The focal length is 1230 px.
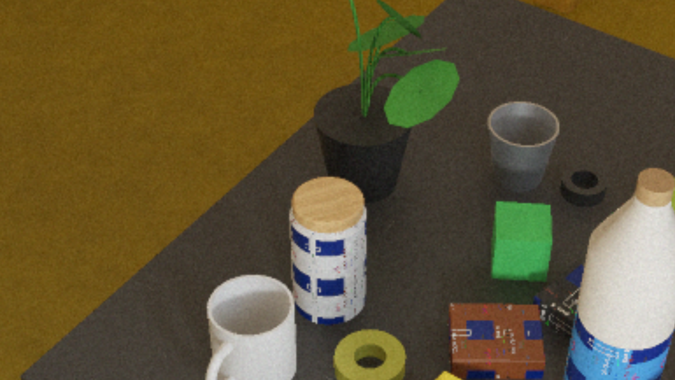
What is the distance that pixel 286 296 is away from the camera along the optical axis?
3.896 feet

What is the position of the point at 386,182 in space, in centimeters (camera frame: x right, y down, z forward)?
(5.5, -0.8, 138.5)

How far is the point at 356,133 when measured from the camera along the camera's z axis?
4.389ft

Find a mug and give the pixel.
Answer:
(251, 354)

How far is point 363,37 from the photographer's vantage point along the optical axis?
137.9cm

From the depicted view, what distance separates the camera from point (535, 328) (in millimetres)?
1220

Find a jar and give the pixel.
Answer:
(328, 249)

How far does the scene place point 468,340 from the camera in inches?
47.60

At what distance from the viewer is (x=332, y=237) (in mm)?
1179

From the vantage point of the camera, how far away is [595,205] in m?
1.397

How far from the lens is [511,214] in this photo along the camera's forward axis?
1301mm
